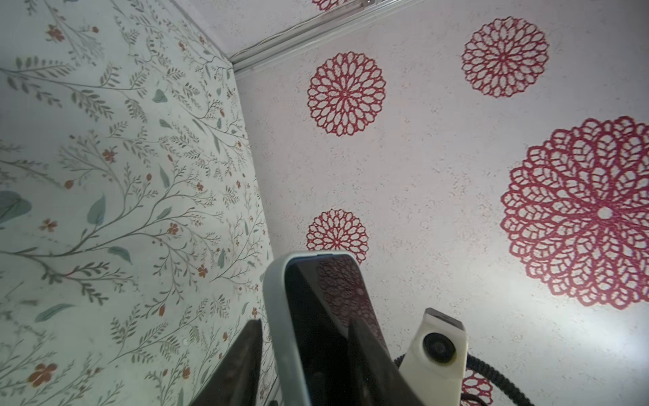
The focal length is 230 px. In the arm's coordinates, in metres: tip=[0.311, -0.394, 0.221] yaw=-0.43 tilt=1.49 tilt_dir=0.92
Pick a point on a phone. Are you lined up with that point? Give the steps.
Phone: at (316, 377)
Where the gripper would land if lowered vertically: (303, 332)
Offset right in the picture ≈ 0.006 m
Offset up in the picture ≈ -0.014 m
Picture right, in the arm's axes = (cos(yaw), sin(yaw)) = (cos(-0.43), sin(-0.43)) = (0.909, -0.417)
Picture up, in the arm's axes = (-sin(yaw), cos(yaw)) = (0.417, 0.909)
Move = offset right * picture right + offset up * picture up = 0.006 * (0.909, -0.417) + (-0.014) * (0.417, 0.909) = (0.000, -0.015) m
Target = tip + move = (0.311, -0.394) + (0.000, -0.015) = (0.311, -0.409) m
Distance to move = sqrt(0.000^2 + (-0.015)^2) = 0.015 m
Lined up (within 0.02 m)? 0.015 < 0.02, so yes
